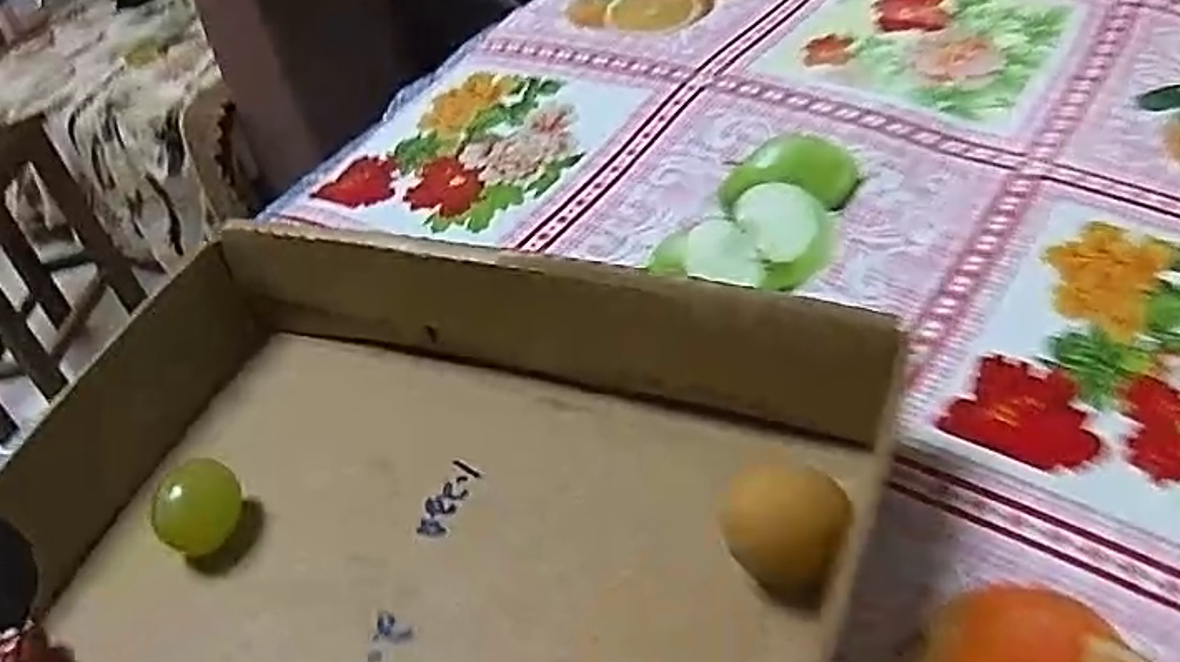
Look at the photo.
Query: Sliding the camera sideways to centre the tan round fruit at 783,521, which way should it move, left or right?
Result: right
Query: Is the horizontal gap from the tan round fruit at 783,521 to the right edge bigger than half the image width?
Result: no
